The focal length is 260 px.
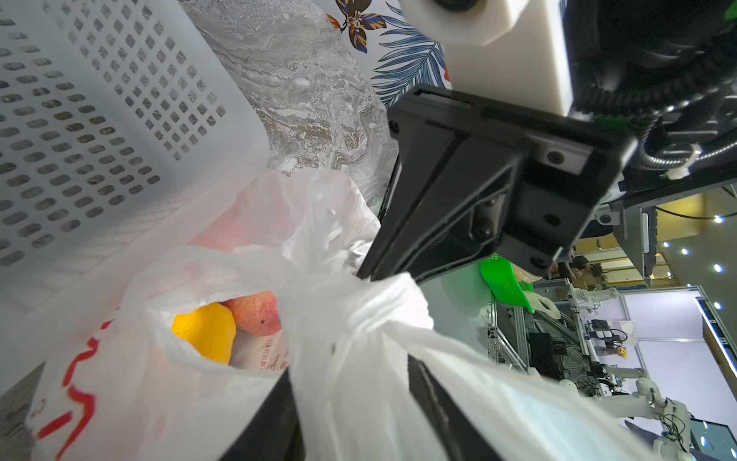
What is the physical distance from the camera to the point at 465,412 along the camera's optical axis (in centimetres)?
6.4

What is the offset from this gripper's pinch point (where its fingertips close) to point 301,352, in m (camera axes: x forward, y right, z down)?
(-0.014, -0.019, -0.011)

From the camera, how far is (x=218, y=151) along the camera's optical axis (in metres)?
0.223

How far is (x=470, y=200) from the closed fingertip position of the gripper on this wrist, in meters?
0.074

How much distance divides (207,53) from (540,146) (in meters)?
0.226

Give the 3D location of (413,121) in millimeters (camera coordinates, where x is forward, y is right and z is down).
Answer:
(138, 27, -48)

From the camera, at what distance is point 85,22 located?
196mm

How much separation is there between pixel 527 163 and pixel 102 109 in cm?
31.9

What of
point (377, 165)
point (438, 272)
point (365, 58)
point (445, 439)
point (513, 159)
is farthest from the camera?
point (365, 58)

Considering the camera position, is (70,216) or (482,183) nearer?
(482,183)

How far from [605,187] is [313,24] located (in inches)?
21.50

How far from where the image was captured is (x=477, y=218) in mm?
132

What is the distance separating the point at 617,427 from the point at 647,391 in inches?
42.67

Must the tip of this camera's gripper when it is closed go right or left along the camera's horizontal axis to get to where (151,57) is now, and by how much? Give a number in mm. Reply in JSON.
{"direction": "left", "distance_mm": 163}

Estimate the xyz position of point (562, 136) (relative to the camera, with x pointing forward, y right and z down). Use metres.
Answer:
(0.108, 0.084, -0.032)

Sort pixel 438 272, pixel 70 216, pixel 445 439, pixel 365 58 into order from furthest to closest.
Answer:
1. pixel 365 58
2. pixel 70 216
3. pixel 438 272
4. pixel 445 439

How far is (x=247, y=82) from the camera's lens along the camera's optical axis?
0.341 m

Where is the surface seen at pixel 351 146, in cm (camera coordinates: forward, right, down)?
(48.2, -2.2, -12.5)

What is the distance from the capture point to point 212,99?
20.5 centimetres

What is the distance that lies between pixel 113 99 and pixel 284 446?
11.43 inches

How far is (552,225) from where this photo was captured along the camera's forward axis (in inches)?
5.01

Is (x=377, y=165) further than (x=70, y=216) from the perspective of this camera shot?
Yes

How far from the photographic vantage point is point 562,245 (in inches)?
5.09

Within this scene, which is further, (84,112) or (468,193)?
(84,112)

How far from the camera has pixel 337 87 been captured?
0.501 metres

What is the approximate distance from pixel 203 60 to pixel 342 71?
1.257 ft

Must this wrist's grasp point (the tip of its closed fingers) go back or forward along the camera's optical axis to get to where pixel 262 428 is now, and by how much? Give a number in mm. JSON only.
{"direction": "back", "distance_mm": 34}
